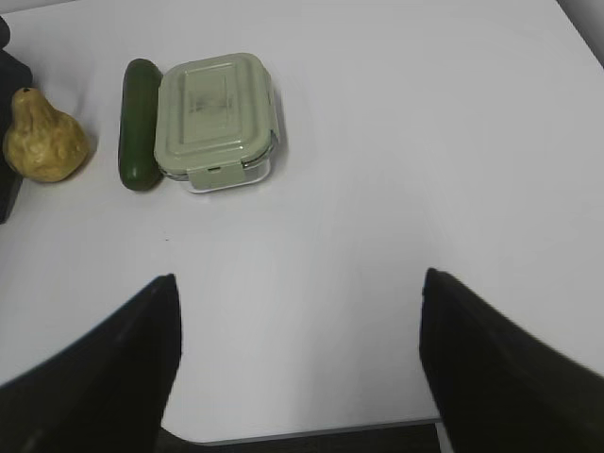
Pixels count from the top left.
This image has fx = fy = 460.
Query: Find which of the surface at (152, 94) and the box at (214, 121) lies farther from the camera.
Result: surface at (152, 94)
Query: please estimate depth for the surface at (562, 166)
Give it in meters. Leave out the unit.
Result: 0.397
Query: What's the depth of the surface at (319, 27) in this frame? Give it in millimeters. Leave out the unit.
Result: 542
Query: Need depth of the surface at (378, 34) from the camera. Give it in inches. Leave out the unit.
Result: 20.5
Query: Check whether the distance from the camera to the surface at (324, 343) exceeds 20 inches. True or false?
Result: False.
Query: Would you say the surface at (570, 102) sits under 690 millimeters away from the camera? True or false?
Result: True.
